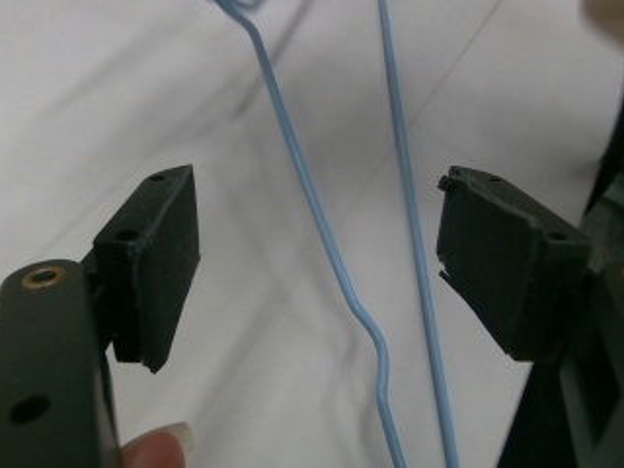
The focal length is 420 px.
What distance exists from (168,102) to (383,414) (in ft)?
0.58

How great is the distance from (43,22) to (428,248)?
230 millimetres

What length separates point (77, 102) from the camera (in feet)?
0.65

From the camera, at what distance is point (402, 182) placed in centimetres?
22.3

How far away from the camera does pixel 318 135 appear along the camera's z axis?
0.22m

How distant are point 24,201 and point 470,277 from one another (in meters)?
0.18

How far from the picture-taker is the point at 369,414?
0.559ft

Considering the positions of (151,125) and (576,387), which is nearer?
(576,387)

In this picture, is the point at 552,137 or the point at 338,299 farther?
the point at 552,137

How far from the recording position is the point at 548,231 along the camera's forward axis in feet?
0.27

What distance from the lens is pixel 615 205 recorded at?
1149mm

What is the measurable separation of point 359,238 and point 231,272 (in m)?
0.06

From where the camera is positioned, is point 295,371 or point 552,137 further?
point 552,137

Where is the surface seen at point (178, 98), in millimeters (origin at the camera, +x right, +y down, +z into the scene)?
(-68, -69, 213)

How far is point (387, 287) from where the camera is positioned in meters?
0.20

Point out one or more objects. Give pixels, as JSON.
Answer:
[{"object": "hanger", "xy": [312, 205]}]

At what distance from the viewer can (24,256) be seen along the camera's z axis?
0.17 m

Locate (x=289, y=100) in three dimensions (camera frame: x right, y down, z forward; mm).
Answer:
(-12, -72, 228)
